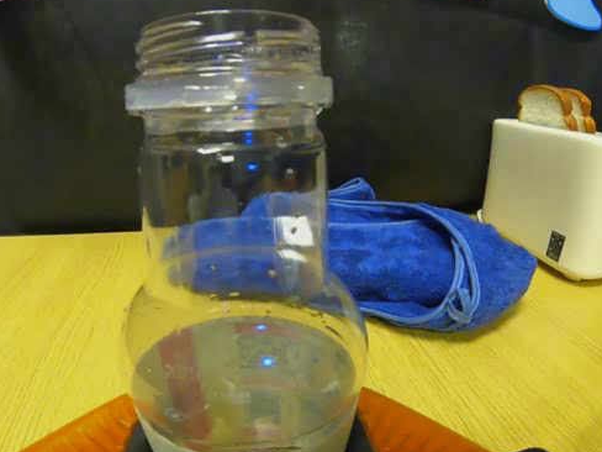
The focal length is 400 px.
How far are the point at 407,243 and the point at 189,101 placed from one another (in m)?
0.254

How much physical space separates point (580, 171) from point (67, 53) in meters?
0.535

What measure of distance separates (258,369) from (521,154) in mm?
440

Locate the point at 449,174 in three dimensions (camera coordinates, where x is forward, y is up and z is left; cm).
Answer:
(48.1, 7.3, -19.3)

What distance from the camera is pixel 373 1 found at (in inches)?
14.69

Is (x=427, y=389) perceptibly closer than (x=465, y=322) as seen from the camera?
Yes

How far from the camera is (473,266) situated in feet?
0.808

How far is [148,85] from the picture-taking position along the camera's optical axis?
0.067 m

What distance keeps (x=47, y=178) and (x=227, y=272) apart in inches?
16.37

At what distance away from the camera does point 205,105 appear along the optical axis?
6.6 cm

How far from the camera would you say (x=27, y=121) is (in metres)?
0.344

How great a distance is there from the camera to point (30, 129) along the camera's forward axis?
349mm

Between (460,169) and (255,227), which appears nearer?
(255,227)

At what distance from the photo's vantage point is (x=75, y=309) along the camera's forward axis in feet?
0.880

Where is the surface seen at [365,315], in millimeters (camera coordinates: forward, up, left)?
(272, -72, -47)

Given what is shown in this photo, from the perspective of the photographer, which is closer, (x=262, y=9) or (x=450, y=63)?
(x=262, y=9)

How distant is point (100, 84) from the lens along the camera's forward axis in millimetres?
349
